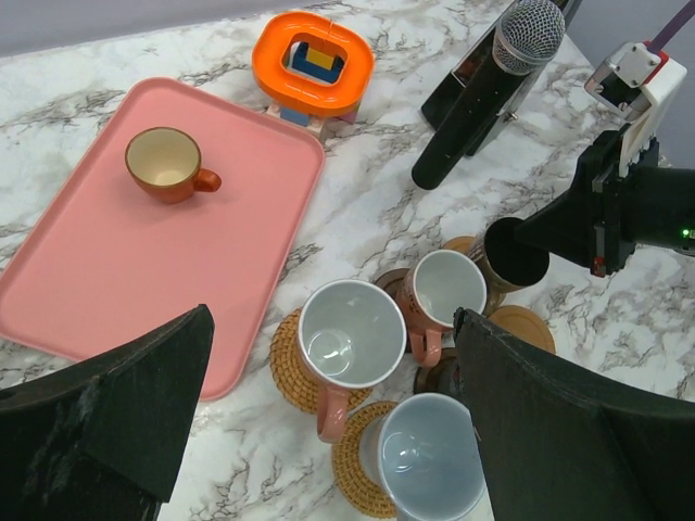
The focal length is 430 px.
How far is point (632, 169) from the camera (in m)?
0.290
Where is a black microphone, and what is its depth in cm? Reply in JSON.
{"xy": [529, 32], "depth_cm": 31.6}
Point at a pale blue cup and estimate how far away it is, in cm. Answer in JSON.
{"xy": [418, 450], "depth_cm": 36.2}
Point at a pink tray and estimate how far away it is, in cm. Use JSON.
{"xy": [114, 261], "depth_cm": 39.4}
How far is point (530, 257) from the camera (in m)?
0.400
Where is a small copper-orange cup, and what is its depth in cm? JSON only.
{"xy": [163, 156], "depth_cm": 38.7}
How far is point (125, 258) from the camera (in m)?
0.397
